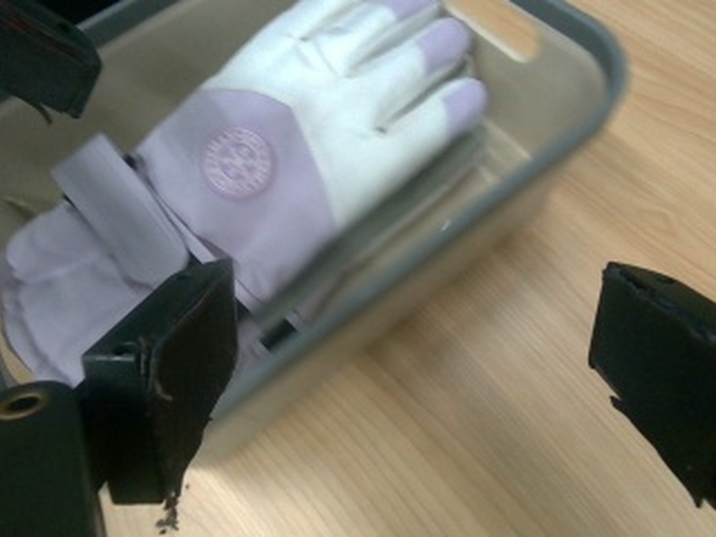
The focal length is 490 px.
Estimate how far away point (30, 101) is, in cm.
13.6
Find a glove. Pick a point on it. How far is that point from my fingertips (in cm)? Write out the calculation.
Where the fingertips would meet: at (404, 296), depth ≈ 11.2 cm
Glove: at (332, 108), depth ≈ 21.0 cm
Ahead = object depth - fingertip depth = 21.0 - 11.2 = 9.8 cm
Right of the fingertips ≈ -2.3 cm
Down from the fingertips ≈ -7.5 cm
Distance = √(ahead² + right² + down²) = √(9.8² + (-2.3)² + (-7.5)²) = 12.6 cm
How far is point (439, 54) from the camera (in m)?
0.229
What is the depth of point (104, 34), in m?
0.232
